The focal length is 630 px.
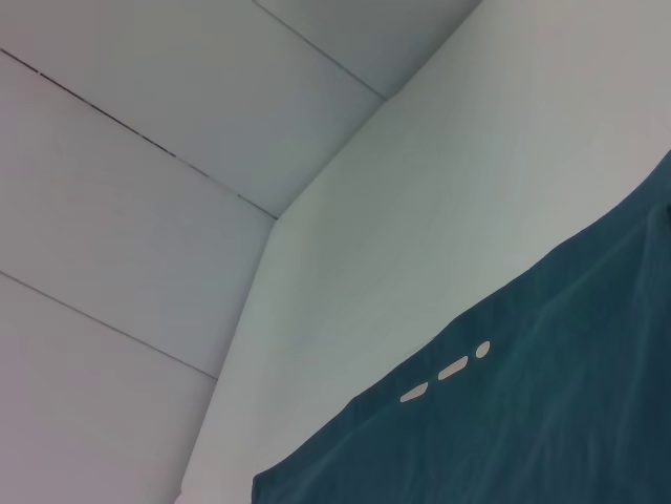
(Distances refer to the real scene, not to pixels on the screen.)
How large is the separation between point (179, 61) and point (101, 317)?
0.443 metres

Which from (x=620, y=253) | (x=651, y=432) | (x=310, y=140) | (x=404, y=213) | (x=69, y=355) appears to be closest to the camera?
(x=651, y=432)

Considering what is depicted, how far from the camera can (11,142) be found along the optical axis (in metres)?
1.085

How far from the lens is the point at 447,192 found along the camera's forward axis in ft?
2.206

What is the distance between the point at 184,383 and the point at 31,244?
0.330m

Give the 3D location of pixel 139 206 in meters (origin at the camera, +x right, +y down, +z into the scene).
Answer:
(-0.368, -0.087, 1.161)

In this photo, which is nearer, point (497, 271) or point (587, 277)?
point (587, 277)

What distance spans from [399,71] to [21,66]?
2.239 ft

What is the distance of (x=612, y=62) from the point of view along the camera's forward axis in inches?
20.72

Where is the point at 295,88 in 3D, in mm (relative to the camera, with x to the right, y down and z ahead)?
(-80, -279, 1074)

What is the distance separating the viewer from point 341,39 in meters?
0.996

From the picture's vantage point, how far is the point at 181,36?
103.6 centimetres

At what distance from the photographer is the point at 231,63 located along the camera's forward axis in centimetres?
105.9

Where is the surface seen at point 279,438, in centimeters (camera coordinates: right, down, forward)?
(-7.1, 20.8, 71.9)

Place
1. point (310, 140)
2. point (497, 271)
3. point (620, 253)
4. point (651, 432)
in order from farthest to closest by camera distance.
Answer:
point (310, 140)
point (497, 271)
point (620, 253)
point (651, 432)

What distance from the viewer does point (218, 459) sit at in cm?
86.6

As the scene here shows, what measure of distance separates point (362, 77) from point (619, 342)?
0.767 metres

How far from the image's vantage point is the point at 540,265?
466 millimetres

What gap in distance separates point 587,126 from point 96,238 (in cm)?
84.7

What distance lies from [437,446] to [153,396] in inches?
26.76

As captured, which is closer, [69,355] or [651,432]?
[651,432]

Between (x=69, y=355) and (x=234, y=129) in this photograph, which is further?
(x=234, y=129)

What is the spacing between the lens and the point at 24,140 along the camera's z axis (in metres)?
1.100
